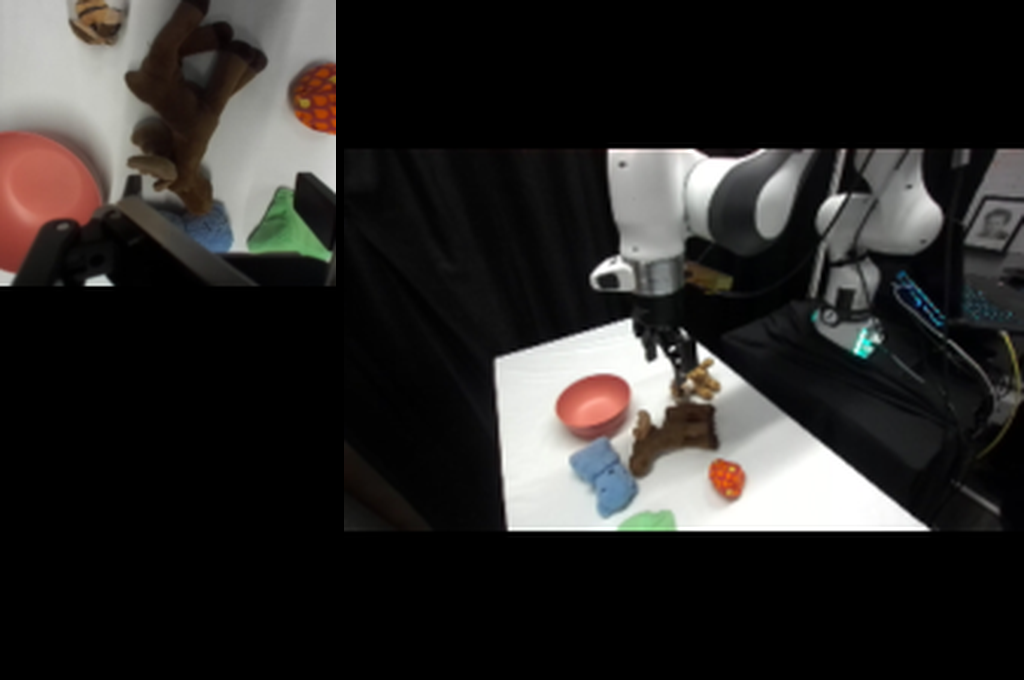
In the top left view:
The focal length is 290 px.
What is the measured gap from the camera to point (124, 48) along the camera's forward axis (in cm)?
30.7

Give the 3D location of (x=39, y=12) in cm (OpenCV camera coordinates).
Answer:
(-14.0, -16.8, 29.3)

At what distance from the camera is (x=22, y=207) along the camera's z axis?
370 mm

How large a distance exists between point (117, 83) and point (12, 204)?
205 millimetres

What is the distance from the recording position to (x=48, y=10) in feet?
0.957

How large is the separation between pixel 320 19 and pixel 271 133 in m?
0.133

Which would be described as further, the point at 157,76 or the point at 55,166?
the point at 55,166

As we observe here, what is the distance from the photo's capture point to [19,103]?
327 millimetres

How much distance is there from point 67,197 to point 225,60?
0.253m

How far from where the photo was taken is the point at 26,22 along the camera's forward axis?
0.296 m

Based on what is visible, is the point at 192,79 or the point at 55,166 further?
the point at 55,166

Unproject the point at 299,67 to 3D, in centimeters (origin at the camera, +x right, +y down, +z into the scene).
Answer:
(14.7, -11.3, 31.5)

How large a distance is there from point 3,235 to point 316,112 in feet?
1.258

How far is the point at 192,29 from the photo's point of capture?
276mm

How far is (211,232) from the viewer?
0.338 meters

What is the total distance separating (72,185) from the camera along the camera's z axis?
36.3 centimetres

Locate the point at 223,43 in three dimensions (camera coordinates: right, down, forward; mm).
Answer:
(57, -128, 285)

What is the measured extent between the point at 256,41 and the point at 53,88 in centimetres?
23.6

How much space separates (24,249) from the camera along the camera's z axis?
36.0cm

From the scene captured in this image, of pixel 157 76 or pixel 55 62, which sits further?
pixel 55 62

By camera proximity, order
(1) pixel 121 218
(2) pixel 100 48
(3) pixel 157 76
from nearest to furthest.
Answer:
(1) pixel 121 218, (3) pixel 157 76, (2) pixel 100 48

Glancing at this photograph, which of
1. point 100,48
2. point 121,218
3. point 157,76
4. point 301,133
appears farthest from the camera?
point 301,133

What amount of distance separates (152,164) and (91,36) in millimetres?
134
